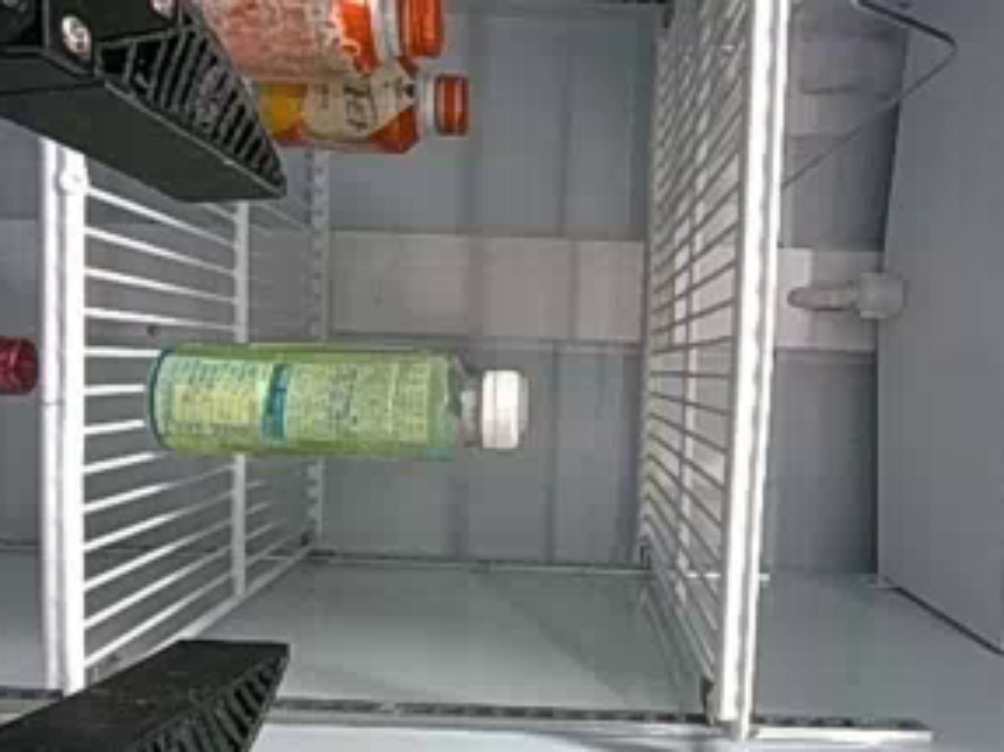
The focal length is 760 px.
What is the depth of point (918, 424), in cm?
56.7
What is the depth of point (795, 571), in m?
0.652
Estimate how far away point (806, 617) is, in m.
0.527
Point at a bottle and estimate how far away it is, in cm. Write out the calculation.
Pixel: (320, 400)
Edge pixels: (148, 395), (526, 407)
Span in pixels = sqrt((526 - 148)^2 + (407 - 395)^2) = 378 px
Actual span: about 18.2 cm
Depth = focal length * actual span / span in pixels = 760 * 18.2 / 378 = 36.6 cm
